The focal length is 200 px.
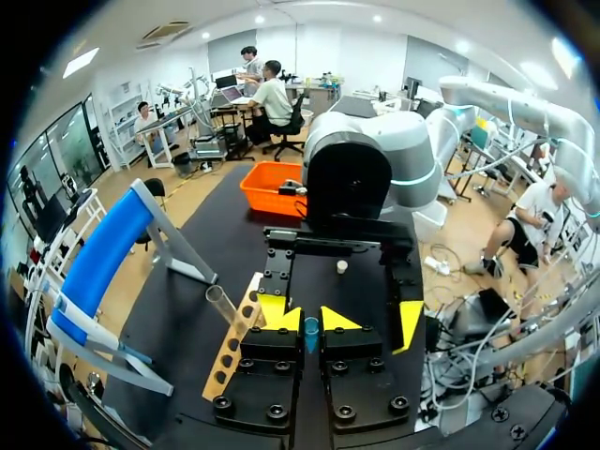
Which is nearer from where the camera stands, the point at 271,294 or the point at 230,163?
the point at 271,294

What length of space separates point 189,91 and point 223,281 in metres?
2.768

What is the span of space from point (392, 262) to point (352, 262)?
1.009 ft

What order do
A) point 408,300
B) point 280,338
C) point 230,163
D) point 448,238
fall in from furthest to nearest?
point 230,163 → point 448,238 → point 408,300 → point 280,338

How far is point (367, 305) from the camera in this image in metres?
0.392

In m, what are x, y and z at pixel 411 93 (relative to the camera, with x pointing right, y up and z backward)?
(2.362, 3.318, -3.339)

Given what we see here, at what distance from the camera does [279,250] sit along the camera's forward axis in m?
0.164

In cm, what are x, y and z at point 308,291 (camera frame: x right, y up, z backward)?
(-0.3, -12.0, -41.4)

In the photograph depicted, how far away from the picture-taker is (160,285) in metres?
0.392

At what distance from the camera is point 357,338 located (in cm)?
7.9

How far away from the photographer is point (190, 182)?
81.31 inches

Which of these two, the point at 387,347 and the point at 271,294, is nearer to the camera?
the point at 271,294

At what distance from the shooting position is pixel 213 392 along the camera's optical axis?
0.197 meters

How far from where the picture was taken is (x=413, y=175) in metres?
0.269

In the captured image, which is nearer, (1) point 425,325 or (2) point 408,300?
(2) point 408,300

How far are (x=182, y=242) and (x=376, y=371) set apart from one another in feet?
1.237

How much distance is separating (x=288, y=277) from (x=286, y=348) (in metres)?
0.074

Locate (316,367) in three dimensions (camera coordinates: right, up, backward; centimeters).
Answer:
(1.1, -24.1, -30.6)

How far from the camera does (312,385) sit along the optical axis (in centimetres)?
28.1

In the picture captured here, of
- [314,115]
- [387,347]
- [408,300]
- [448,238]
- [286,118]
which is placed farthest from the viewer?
[314,115]

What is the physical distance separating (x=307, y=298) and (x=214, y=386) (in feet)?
0.842

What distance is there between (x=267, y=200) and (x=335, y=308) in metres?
0.332

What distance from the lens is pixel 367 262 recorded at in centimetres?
46.5
